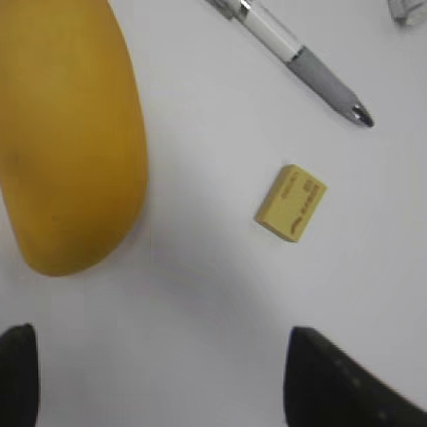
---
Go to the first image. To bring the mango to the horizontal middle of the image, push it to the right.
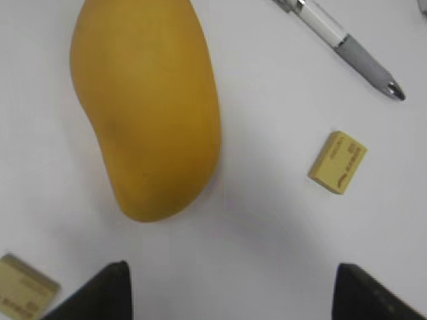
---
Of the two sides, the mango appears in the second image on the left.
